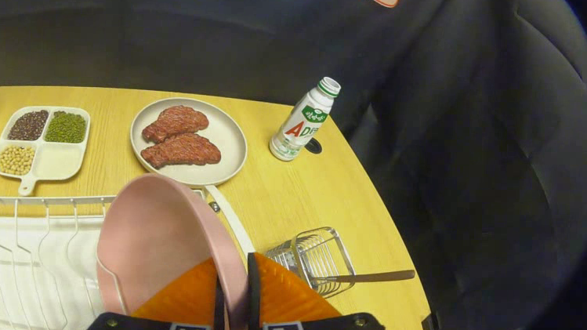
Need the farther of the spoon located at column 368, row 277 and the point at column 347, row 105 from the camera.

The point at column 347, row 105 is more distant.

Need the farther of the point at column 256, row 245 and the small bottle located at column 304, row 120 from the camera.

The small bottle located at column 304, row 120 is more distant.

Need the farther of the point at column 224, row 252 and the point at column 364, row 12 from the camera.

The point at column 364, row 12 is more distant.

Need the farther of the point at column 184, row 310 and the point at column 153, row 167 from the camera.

The point at column 153, row 167 is more distant.

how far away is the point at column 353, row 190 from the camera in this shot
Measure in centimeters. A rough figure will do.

56 centimetres, roughly.

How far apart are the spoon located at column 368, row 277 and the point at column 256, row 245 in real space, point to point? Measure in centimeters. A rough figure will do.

That's roughly 17 centimetres.

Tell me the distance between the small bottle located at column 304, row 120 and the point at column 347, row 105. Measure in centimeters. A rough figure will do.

Roughly 45 centimetres.

